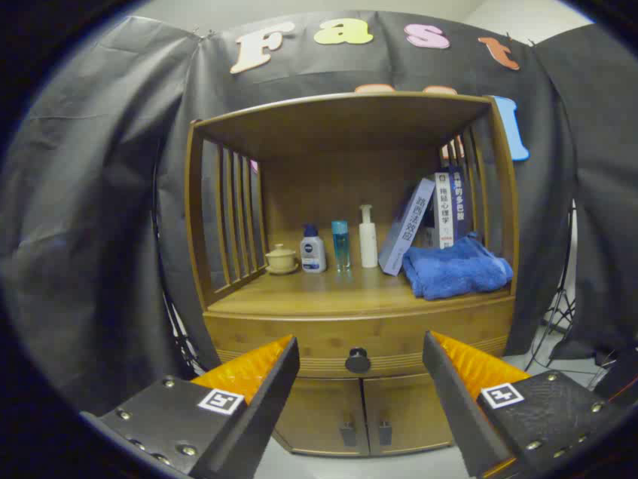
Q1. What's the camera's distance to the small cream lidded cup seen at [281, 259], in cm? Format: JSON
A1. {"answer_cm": 63}

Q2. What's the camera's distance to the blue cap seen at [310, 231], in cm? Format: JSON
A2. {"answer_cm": 63}

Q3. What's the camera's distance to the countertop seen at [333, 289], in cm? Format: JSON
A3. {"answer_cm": 47}

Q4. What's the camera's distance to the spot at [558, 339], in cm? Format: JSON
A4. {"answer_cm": 74}

